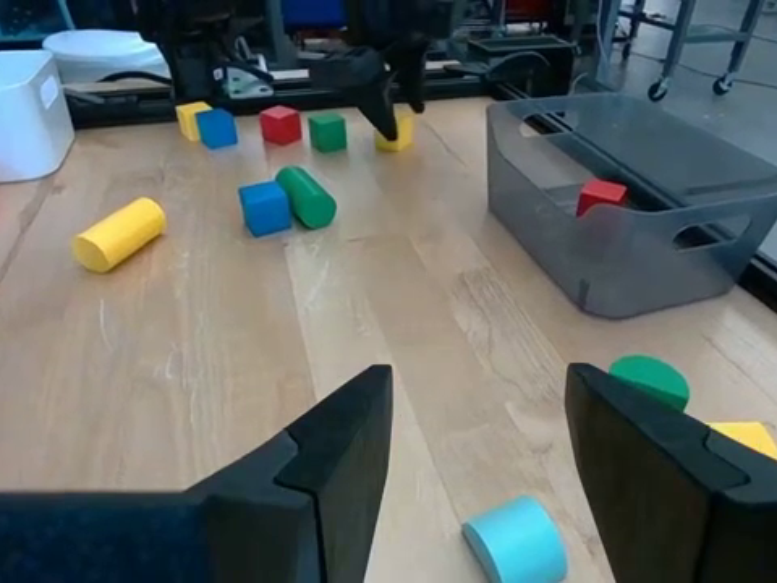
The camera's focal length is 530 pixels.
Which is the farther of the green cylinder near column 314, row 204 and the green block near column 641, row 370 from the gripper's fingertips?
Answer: green cylinder
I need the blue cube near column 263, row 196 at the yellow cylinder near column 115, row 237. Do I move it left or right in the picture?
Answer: left
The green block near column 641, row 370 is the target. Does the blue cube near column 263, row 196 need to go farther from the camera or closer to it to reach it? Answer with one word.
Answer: closer
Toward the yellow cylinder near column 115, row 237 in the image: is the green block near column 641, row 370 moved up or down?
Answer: up
